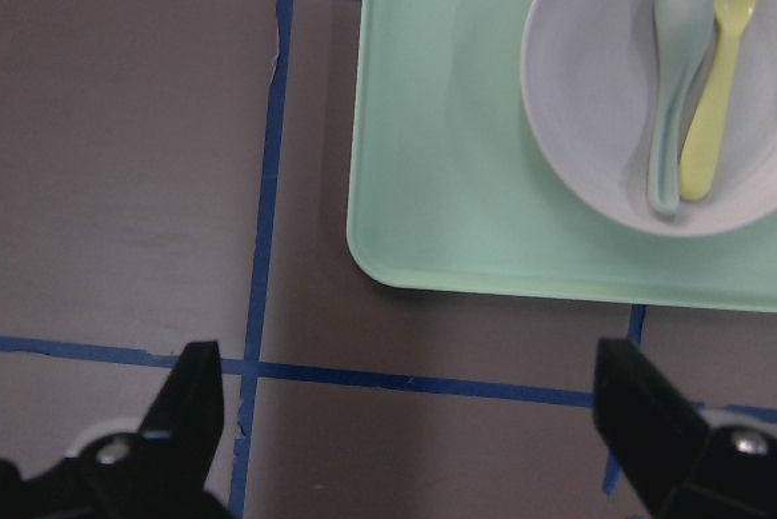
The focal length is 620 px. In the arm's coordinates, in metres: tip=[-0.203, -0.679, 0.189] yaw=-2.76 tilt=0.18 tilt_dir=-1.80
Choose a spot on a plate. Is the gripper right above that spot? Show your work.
Plate: at (588, 70)
Going straight down, the gripper lands at: (351, 256)
Gap right in the image ≈ 0.144 m
Gap up in the image ≈ 0.108 m
Image right, in the arm's axes = (cos(yaw), sin(yaw)) = (cos(-2.76), sin(-2.76)) = (-0.928, -0.372)
Image up, in the arm's axes = (-sin(yaw), cos(yaw)) = (0.372, -0.928)
Move = gap right · image right + gap up · image up = 0.144 · (-0.928, -0.372) + 0.108 · (0.372, -0.928) = (-0.093, -0.154) m
New position = tip + move = (-0.203, -0.679) + (-0.093, -0.154) = (-0.296, -0.833) m
Distance to move = √((-0.093)² + (-0.154)²) = 0.180 m
Lined up (within 0.02 m)? 0.180 ≥ 0.02, so no
